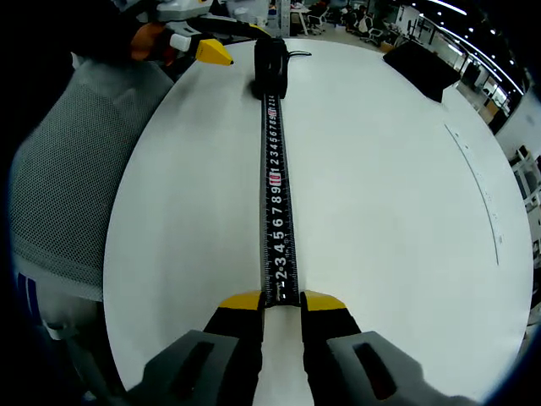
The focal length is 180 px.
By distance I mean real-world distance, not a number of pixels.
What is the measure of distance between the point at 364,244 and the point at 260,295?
0.322 ft

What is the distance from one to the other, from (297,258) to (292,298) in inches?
1.39

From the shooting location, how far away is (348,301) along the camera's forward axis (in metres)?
0.12

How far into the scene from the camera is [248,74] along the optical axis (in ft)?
0.86

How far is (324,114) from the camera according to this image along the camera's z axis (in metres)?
0.21

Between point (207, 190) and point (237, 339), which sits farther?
point (207, 190)

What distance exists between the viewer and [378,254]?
0.14 meters

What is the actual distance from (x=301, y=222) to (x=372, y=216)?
0.07 meters

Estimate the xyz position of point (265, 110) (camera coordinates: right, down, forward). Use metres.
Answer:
(-0.014, -0.118, 0.196)

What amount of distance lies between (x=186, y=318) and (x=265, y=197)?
0.417 ft

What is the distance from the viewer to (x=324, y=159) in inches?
6.94

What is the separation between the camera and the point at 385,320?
11.3 cm

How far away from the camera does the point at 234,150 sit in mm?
183

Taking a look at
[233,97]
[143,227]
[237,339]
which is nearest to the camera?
[237,339]

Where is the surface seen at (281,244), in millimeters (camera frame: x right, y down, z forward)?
(3, 27, 127)

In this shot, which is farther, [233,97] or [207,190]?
[233,97]

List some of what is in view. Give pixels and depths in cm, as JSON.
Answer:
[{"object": "blade", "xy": [275, 194], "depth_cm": 14.8}]

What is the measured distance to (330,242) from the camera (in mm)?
143
